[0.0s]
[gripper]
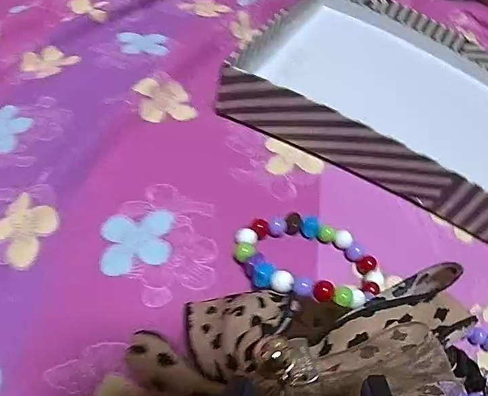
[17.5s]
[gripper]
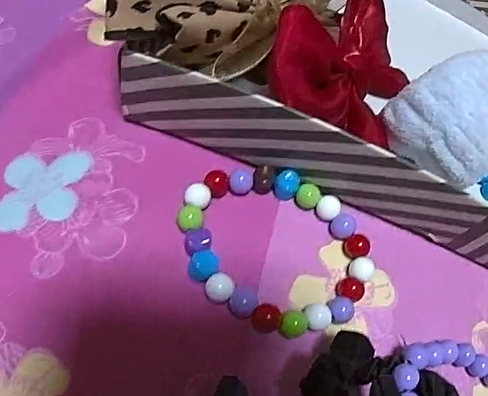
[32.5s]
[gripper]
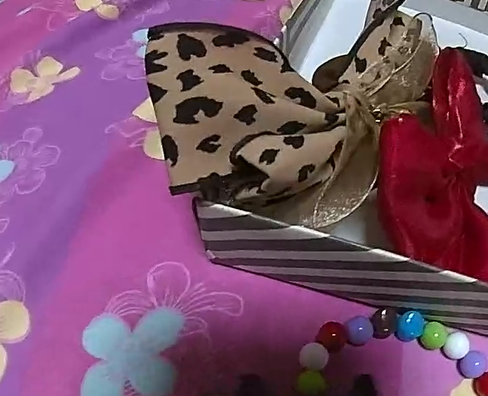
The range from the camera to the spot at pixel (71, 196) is 169 mm.
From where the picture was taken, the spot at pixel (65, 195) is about 170 mm away.
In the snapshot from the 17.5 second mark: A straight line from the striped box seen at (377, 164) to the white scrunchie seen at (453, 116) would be 43 mm long.
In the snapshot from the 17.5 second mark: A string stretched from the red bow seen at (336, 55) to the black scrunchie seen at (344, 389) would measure 131 mm.
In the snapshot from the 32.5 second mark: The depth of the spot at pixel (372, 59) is 147 mm.
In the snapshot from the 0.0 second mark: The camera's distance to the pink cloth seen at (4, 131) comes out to 232 mm.
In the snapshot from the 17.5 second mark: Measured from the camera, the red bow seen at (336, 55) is 168 mm away.
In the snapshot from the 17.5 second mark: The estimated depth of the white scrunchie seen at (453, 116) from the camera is 149 mm.
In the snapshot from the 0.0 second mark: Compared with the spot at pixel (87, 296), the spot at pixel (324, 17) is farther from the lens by 202 mm.
